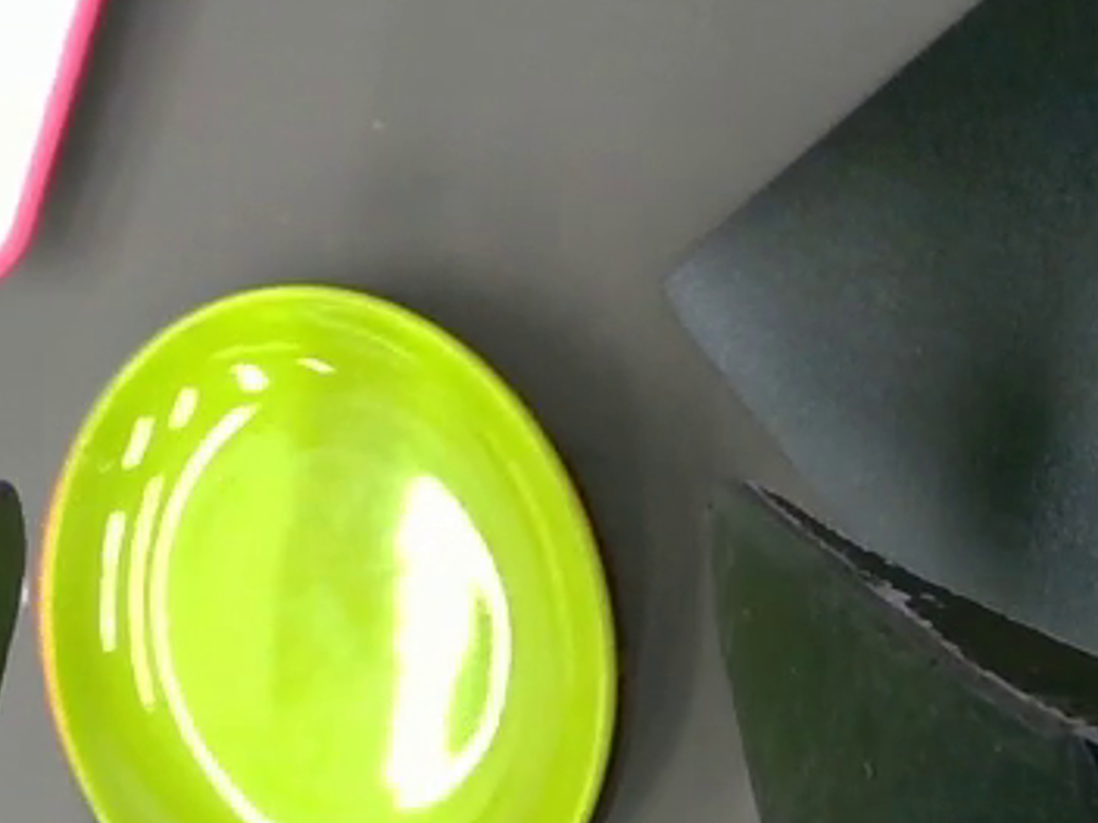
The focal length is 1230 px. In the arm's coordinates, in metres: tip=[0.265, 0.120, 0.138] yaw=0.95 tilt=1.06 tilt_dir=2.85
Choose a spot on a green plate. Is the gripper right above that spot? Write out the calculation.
Green plate: at (325, 631)
Spot straight below the gripper: (667, 488)
Error right in the picture ≈ -0.078 m
Error up in the picture ≈ -0.035 m
Picture right, in the arm's axes = (cos(yaw), sin(yaw)) = (cos(0.95), sin(0.95)) = (0.582, 0.813)
Picture up, in the arm's axes = (-sin(yaw), cos(yaw)) = (-0.813, 0.582)
Move = error right × picture right + error up × picture up = -0.078 × (0.582, 0.813) + (-0.035) × (-0.813, 0.582) = (-0.017, -0.084) m
Target = tip + move = (0.265, 0.120) + (-0.017, -0.084) = (0.248, 0.036) m
Length of the move = √((-0.017)² + (-0.084)²) = 0.086 m
Lined up (within 0.02 m)? 0.086 ≥ 0.02, so no
